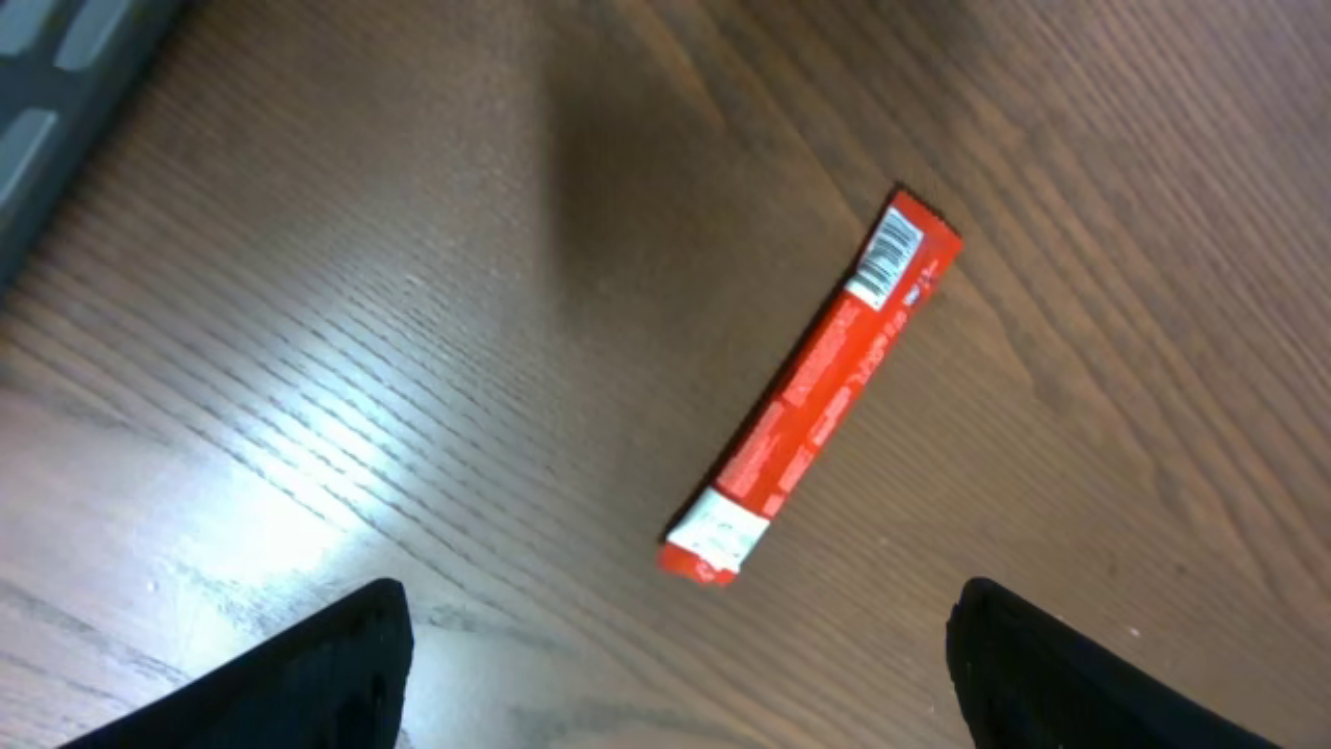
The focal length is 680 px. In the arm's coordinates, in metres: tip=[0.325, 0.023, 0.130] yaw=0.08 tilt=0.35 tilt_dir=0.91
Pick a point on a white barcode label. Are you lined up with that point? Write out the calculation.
White barcode label: at (895, 242)
Spot straight below the gripper: (569, 393)
Error right in the image: about 0.111 m
Error up in the image: about 0.051 m
Image right, in the arm's axes = (cos(yaw), sin(yaw)) = (cos(0.08), sin(0.08)) = (0.997, 0.080)
Image up, in the arm's axes = (-sin(yaw), cos(yaw)) = (-0.080, 0.997)
Move = error right * image right + error up * image up = 0.111 * (0.997, 0.080) + 0.051 * (-0.080, 0.997) = (0.107, 0.060) m
Target = tip + move = (0.325, 0.023) + (0.107, 0.060) = (0.432, 0.083) m
Distance to move = sqrt(0.107^2 + 0.060^2) = 0.123 m
Lined up (within 0.02 m)? 0.123 >= 0.02, so no
